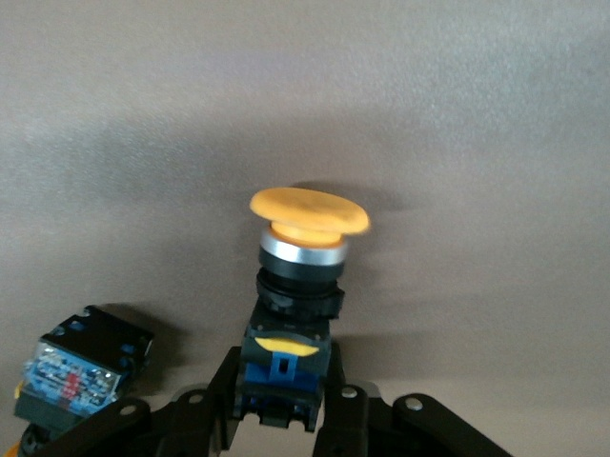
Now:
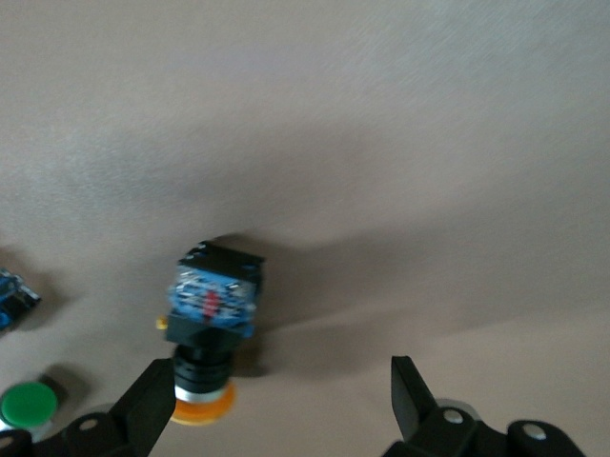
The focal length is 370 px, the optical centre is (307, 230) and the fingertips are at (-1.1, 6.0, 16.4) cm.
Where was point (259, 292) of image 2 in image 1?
[133, 377]
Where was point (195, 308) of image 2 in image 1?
[52, 389]
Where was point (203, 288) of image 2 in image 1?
[63, 370]
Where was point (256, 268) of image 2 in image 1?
[137, 348]
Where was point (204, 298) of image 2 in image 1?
[63, 380]
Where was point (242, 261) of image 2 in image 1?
[122, 339]
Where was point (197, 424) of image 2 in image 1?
out of view
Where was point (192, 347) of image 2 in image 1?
[45, 427]
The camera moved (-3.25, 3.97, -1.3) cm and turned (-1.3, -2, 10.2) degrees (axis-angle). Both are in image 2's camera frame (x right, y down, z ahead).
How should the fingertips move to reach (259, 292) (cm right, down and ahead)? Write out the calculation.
Same point in image 1: (133, 377)
Lens distortion: small
With the camera's turn undone = (133, 377) rotated by (1.3, 2, -10.2) degrees = (177, 392)
Parallax in y = 392 − 292 = 100 px
Pixels from centre = 392 − 230 = 162 px
Depth = (focal length × move down − pixels from centre × move ahead) / parallax = (370 × 3.97 − 162 × (-1.3)) / 100 = (1468.9 − (-210.6)) / 100 = 1679.5 / 100 = 16.8 cm
Right of the camera = (x − centre x) × depth / focal length = (259 − 307) × 16.8 / 370 = -2.2 cm
Down from the camera = (y − centre y) × depth / focal length = (292 − 230) × 16.8 / 370 = 2.8 cm
From the fingertips = (right, down, depth) − fingertips = (-2.2, 2.8, 16.8) − (-1.1, 6.0, 16.4) = (-1.1, -3.2, 0.4) cm
Between the fingers? no
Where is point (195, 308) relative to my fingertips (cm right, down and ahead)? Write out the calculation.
Same point in image 1: (52, 389)
Lens distortion: small
With the camera's turn undone = (52, 389) rotated by (1.3, 2, -10.2) degrees = (103, 416)
Parallax in y = 416 − 308 = 108 px
Pixels from centre = 416 − 230 = 186 px
Depth = (focal length × move down − pixels from centre × move ahead) / parallax = (370 × 3.97 − 186 × (-1.3)) / 108 = (1468.9 − (-241.8)) / 108 = 1710.7 / 108 = 15.8 cm
Right of the camera = (x − centre x) × depth / focal length = (195 − 307) × 15.8 / 370 = -4.8 cm
Down from the camera = (y − centre y) × depth / focal length = (308 − 230) × 15.8 / 370 = 3.3 cm
From the fingertips = (right, down, depth) − fingertips = (-4.8, 3.3, 15.8) − (-1.1, 6.0, 16.4) = (-3.7, -2.7, -0.6) cm
Between the fingers? no
